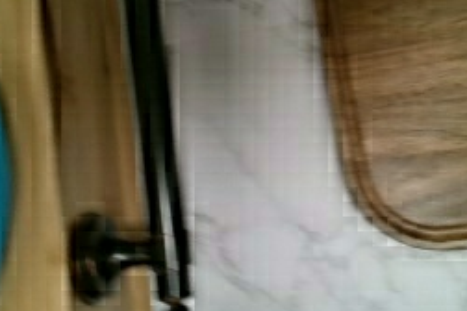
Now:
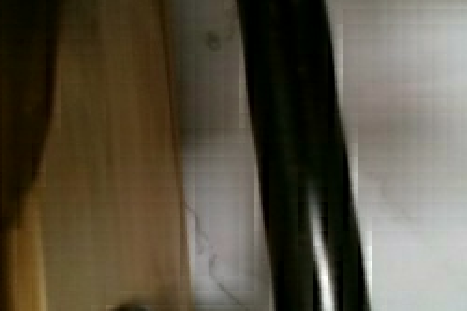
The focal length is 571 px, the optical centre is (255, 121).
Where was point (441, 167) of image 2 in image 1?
[265, 149]
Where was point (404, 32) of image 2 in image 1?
[248, 79]
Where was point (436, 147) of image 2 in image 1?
[263, 139]
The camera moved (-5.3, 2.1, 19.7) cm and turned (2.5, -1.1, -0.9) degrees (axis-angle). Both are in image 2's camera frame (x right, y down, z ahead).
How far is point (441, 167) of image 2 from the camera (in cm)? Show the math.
Match in image 1: (265, 149)
Lens distortion: small
With the camera's turn undone = (265, 149) rotated by (-2.5, 1.1, 0.9) degrees = (275, 174)
Shift in x = 275 - 441 = -166 px
Pixels from centre = 275 - 255 = 20 px
Depth = (focal length * move right - pixels from centre * move ahead) / shift = (571 * (-5.3) - 20 * 19.7) / (-166) = (-3026.3 - 394) / (-166) = -3420.3 / (-166) = 20.6 cm
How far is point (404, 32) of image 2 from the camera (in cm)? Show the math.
Match in image 1: (248, 79)
Lens distortion: small
With the camera's turn undone = (248, 79) rotated by (-2.5, 1.1, 0.9) degrees = (259, 104)
Shift in x = 259 - 404 = -145 px
Pixels from centre = 259 - 255 = 4 px
Depth = (focal length * move right - pixels from centre * move ahead) / shift = (571 * (-5.3) - 4 * 19.7) / (-145) = (-3026.3 - 78.8) / (-145) = -3105.1 / (-145) = 21.4 cm
